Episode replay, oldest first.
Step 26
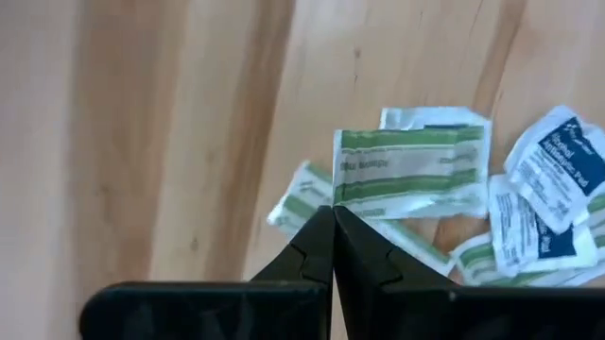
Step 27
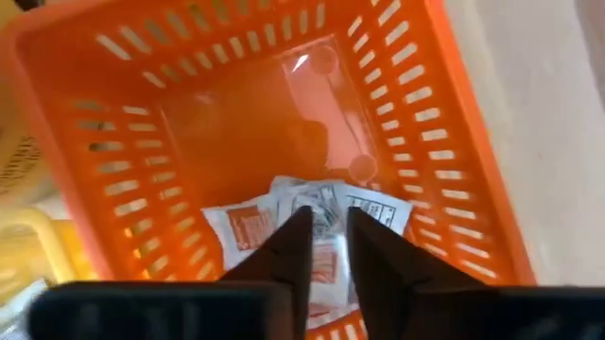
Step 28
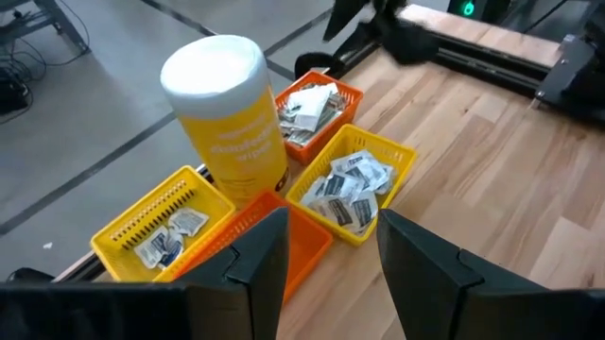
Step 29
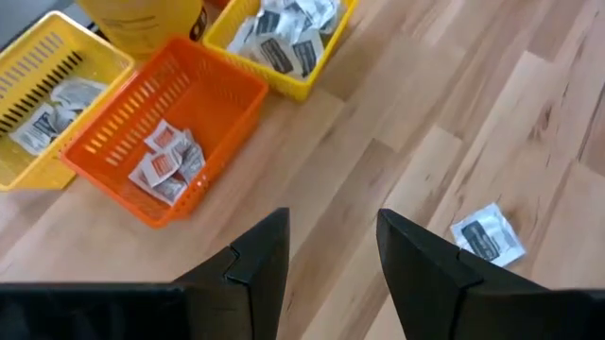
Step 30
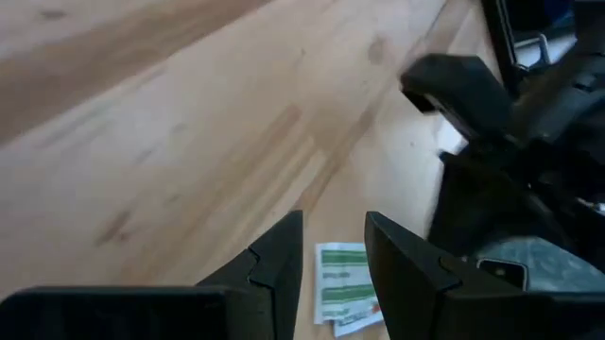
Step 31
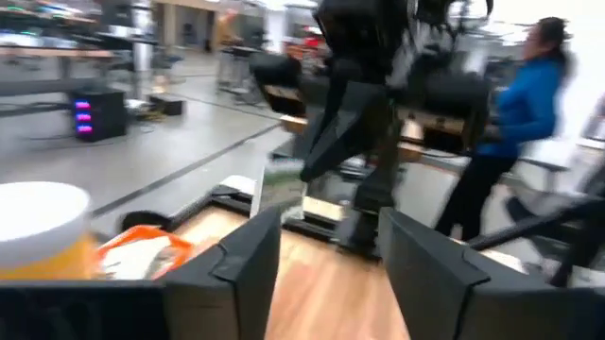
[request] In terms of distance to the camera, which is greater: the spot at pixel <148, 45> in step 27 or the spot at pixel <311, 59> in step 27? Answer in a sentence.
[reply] The farther one is the spot at pixel <311, 59> in step 27.
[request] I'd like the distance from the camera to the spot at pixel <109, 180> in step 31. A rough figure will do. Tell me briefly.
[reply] Close to 2625mm.
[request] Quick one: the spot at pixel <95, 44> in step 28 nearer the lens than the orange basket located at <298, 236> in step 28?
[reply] nope
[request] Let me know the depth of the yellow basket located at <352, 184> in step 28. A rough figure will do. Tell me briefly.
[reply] About 398mm.
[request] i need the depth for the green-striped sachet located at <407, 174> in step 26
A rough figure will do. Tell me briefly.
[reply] About 140mm from the camera.
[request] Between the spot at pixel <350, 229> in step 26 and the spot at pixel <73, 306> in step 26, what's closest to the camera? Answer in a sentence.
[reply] I'd say the spot at pixel <350, 229> in step 26.
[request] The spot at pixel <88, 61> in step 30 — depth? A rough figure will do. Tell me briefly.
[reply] About 99mm.
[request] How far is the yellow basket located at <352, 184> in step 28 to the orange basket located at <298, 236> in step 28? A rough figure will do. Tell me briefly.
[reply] Approximately 98mm.
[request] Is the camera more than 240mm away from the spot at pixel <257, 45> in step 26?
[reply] nope
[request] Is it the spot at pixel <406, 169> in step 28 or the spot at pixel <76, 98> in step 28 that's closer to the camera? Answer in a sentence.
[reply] That would be the spot at pixel <406, 169> in step 28.
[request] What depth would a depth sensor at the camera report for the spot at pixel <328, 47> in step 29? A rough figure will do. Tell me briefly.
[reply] Depth: 282mm.
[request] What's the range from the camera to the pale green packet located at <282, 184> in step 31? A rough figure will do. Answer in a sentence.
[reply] That's 200mm.
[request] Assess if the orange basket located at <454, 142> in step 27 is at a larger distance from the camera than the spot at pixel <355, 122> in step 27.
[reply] nope
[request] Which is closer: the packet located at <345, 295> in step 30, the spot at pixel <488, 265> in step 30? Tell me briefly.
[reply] The packet located at <345, 295> in step 30.
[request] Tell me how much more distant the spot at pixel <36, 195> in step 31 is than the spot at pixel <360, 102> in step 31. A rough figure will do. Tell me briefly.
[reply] 77mm farther.
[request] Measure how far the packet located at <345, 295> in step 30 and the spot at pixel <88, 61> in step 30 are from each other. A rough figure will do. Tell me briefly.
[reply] Looks like 162mm.
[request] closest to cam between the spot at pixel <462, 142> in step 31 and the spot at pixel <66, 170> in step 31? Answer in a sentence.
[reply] The spot at pixel <462, 142> in step 31 is nearer.
